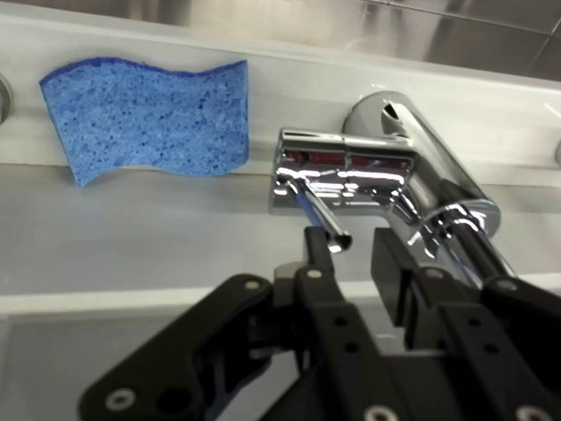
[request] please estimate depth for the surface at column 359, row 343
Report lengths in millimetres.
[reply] 91mm.
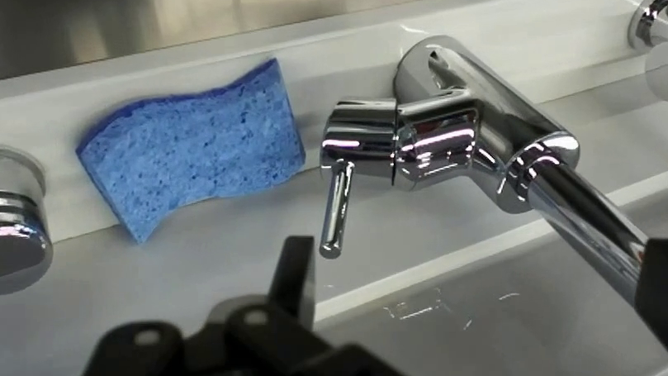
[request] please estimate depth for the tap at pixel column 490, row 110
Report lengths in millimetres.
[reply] 316mm.
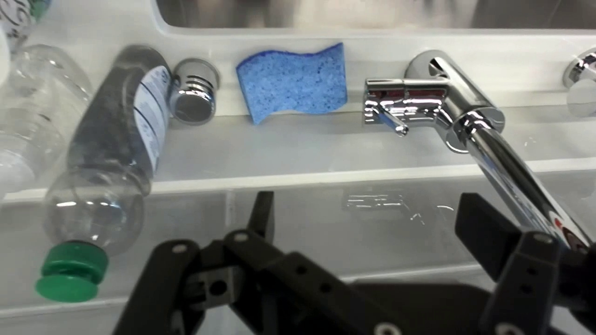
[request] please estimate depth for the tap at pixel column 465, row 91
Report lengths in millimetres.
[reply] 311mm.
